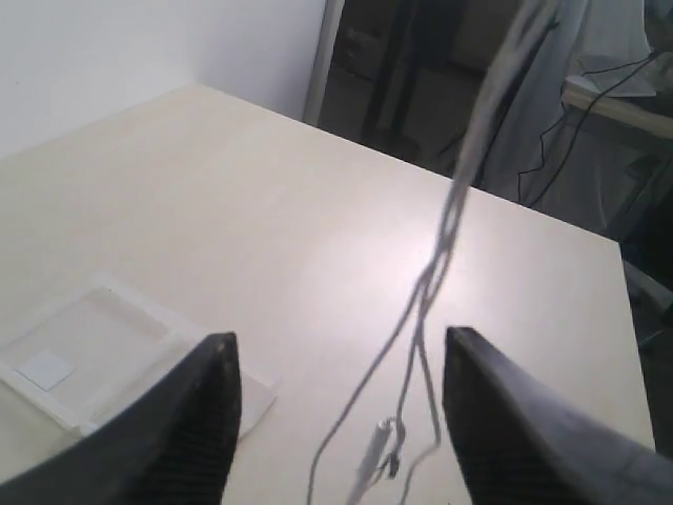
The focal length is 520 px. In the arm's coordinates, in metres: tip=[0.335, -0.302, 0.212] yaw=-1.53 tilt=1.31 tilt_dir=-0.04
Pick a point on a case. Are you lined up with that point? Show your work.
Case: pixel (84, 352)
Spot straight below the gripper: below the image
Offset right in the image ≈ -0.121 m
Offset up in the image ≈ 0.175 m
Image right, in the arm's axes = (cos(yaw), sin(yaw)) = (cos(-1.53), sin(-1.53)) = (0.041, -0.999)
Image up, in the arm's axes = (-sin(yaw), cos(yaw)) = (0.999, 0.041)
Move = offset right × image right + offset up × image up = -0.121 × (0.041, -0.999) + 0.175 × (0.999, 0.041) = (0.170, 0.128) m
New position = tip + move = (0.335, -0.302) + (0.170, 0.128) = (0.505, -0.174) m
Distance to move = √(0.170² + 0.128²) = 0.213 m
Lined up (within 0.02 m)? 0.213 ≥ 0.02, so no
